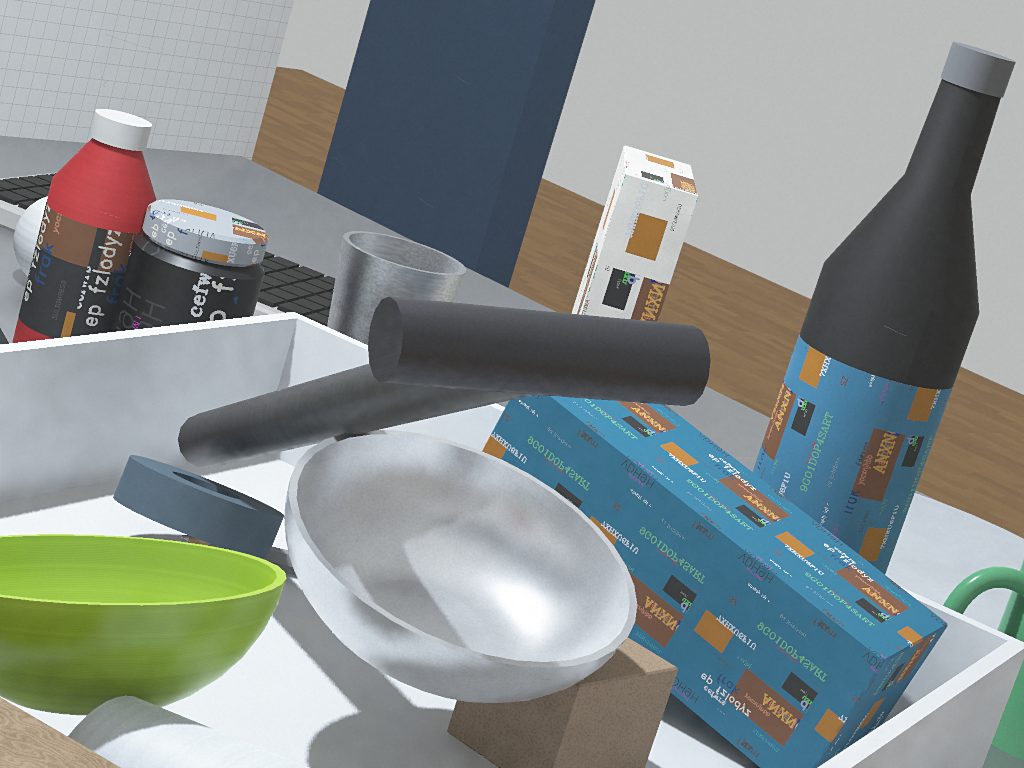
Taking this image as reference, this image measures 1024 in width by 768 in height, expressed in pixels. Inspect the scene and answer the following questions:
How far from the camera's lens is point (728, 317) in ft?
17.882

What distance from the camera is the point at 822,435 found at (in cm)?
103.1

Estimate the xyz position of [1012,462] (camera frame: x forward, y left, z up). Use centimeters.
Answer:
(486.6, -109.2, -17.1)

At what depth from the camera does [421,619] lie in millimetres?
839

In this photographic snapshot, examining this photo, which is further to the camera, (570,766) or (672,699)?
(672,699)

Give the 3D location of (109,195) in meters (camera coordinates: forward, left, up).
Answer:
(1.151, 0.208, 0.097)

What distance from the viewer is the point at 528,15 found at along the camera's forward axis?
3.279m

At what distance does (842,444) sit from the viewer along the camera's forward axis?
1028 millimetres

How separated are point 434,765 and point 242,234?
37.2cm

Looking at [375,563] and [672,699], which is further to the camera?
[672,699]

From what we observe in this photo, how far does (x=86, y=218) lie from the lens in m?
1.152

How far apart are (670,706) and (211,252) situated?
1.086ft

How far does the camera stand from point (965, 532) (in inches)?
52.84

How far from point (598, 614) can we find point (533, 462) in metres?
0.131

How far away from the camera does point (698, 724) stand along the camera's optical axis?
95.6 cm

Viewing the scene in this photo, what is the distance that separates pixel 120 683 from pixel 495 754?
0.724 feet

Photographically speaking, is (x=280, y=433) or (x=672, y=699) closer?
(x=280, y=433)
